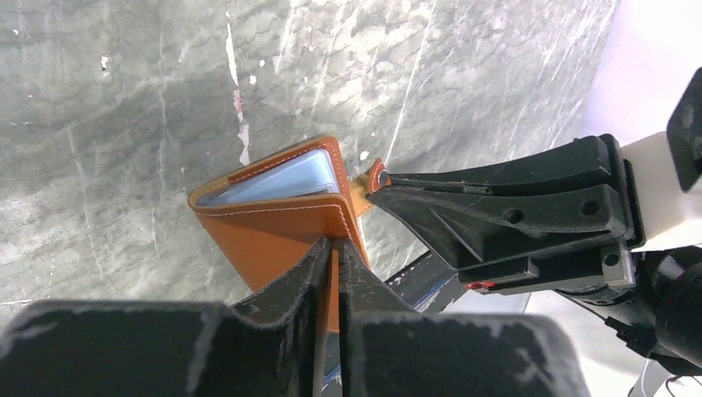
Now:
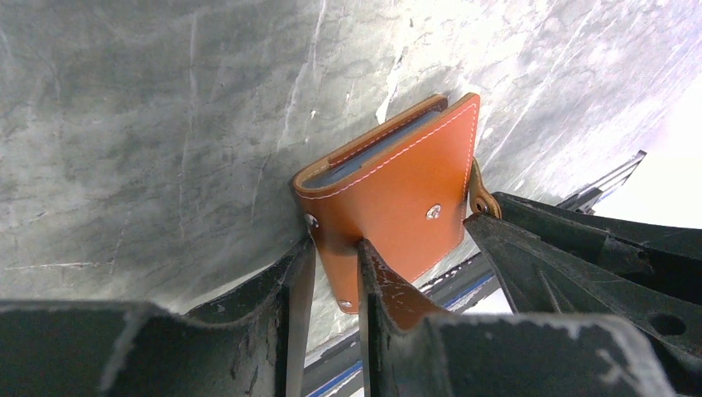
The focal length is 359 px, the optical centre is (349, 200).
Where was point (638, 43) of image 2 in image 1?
[496, 58]
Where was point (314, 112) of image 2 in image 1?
[182, 168]
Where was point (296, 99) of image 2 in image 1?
[164, 163]
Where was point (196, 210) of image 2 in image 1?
[107, 251]
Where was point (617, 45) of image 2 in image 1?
[470, 65]
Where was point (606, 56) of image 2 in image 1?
[464, 75]
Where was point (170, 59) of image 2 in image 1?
[58, 156]
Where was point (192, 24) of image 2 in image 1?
[68, 133]
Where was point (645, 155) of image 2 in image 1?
hidden
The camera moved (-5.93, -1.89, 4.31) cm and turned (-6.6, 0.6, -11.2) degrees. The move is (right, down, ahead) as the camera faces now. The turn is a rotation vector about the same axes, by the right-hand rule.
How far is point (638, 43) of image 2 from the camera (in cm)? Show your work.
Match in image 1: (496, 58)
Lens distortion: small
Corrected for the turn = (496, 58) rotated by (6.6, -0.6, 11.2) degrees = (529, 42)
Disparity in x = 529 - 638 = -109 px
Pixels from centre = 529 - 349 = 180 px
Depth = (focal length × move right - pixels from centre × move ahead) / disparity = (359 × (-5.93) - 180 × 4.31) / (-109) = (-2128.87 - 775.8) / (-109) = -2904.67 / (-109) = 26.6 cm
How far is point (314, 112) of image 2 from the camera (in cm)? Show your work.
Match in image 1: (182, 168)
Lens distortion: small
Corrected for the turn = (182, 168) rotated by (6.6, -0.6, 11.2) degrees = (187, 92)
Disparity in x = 187 - 314 = -127 px
Pixels from centre = 187 - 349 = -162 px
Depth = (focal length × move right - pixels from centre × move ahead) / disparity = (359 × (-5.93) - (-162) × 4.31) / (-127) = (-2128.87 - (-698.22)) / (-127) = -1430.65 / (-127) = 11.3 cm
